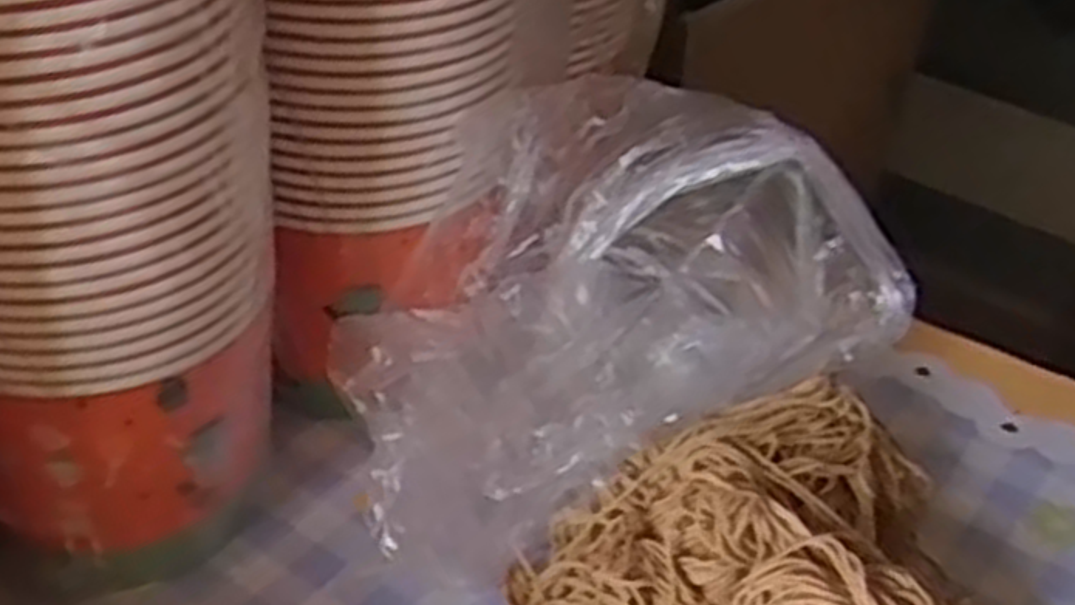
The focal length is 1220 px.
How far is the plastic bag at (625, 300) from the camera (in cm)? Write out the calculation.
Opposite edges: (367, 516), (871, 212)
Actual span ≈ 28.4 cm
Span in pixels = √((871 - 367)² + (516 - 212)²) = 589 px
Distance from the camera = focal length · actual span / span in pixels = 1220 · 28.4 / 589 = 58.8 cm
